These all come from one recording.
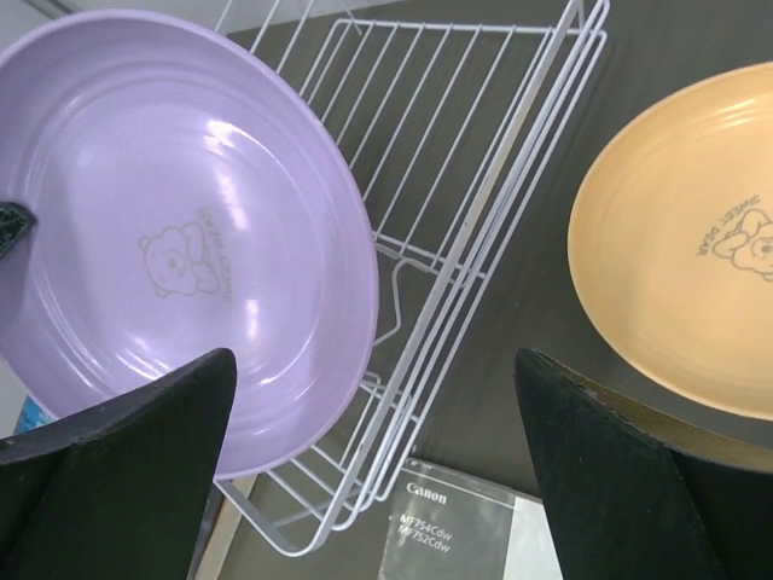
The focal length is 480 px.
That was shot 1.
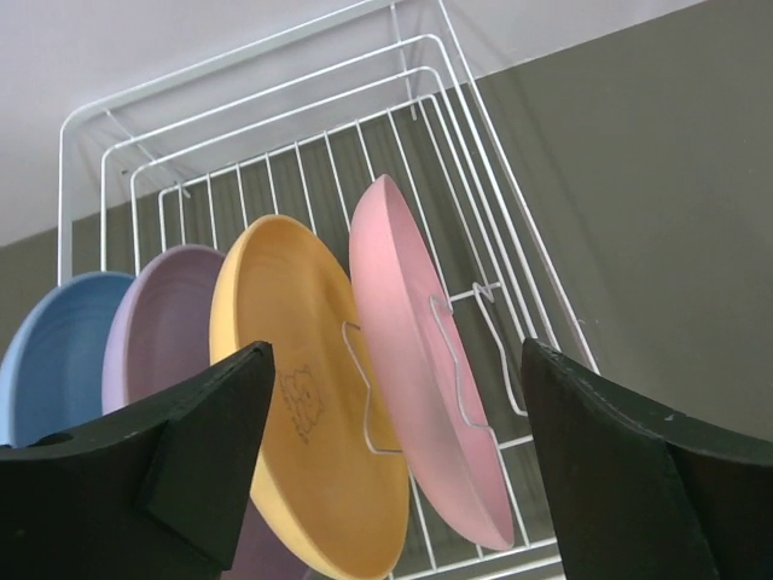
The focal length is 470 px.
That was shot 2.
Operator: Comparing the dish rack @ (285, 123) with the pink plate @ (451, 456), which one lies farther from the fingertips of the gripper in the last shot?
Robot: The dish rack
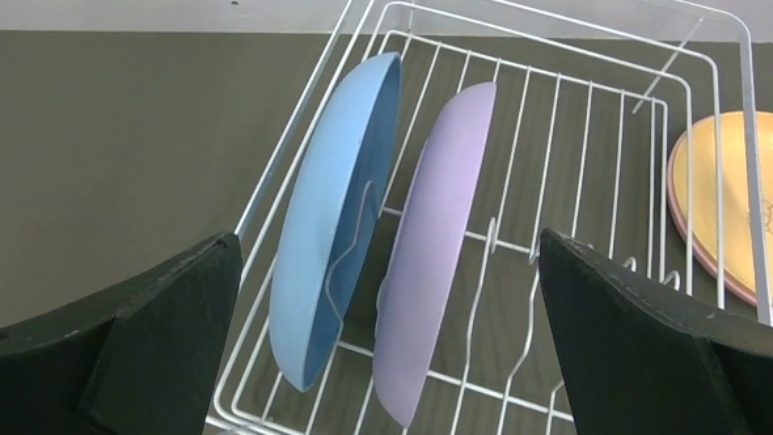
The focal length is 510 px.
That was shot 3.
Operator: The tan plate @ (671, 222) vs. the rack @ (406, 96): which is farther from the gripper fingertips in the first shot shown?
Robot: The rack
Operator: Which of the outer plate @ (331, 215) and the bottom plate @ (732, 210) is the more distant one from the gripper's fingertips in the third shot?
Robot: The bottom plate
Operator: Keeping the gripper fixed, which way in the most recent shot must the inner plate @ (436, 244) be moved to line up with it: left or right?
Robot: Left
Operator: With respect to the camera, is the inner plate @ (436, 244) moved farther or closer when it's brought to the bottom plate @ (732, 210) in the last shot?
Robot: Farther
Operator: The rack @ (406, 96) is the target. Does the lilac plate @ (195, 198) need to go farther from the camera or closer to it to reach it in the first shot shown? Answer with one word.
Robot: Farther
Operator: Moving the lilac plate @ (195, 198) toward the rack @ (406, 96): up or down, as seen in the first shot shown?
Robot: Up
